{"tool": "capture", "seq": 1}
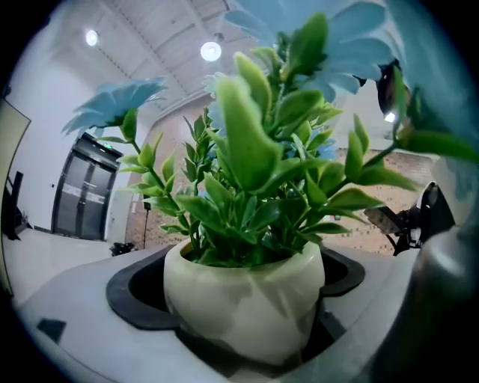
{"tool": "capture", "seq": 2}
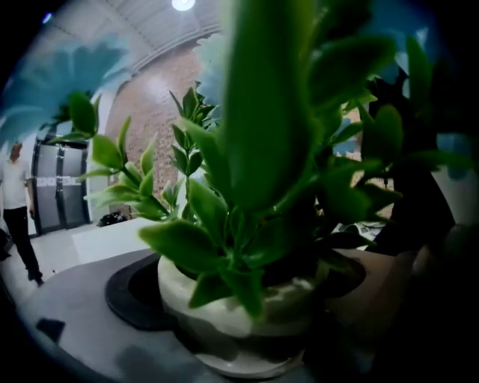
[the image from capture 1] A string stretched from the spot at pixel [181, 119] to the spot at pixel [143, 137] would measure 2.4 metres.
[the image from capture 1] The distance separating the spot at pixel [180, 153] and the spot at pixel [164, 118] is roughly 3.0 metres.
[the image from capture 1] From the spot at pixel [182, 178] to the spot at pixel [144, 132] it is 4.1 metres.
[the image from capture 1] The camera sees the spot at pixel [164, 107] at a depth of 4.0 metres.
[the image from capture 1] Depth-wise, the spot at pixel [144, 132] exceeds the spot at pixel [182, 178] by 1.6 metres.
